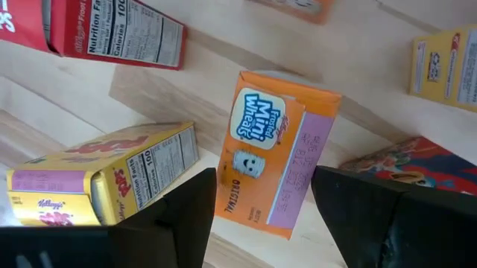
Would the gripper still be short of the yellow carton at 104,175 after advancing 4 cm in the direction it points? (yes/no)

no

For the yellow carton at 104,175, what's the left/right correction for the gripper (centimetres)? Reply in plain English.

In the left-right direction, the yellow carton at 104,175 is displaced from the claw by 8.6 cm to the left.

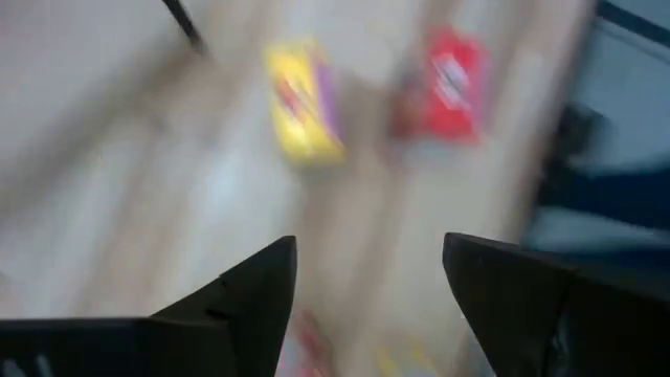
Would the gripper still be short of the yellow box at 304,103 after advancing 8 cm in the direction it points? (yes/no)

yes

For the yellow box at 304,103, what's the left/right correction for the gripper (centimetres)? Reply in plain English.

In the left-right direction, the yellow box at 304,103 is displaced from the claw by 3.3 cm to the left.

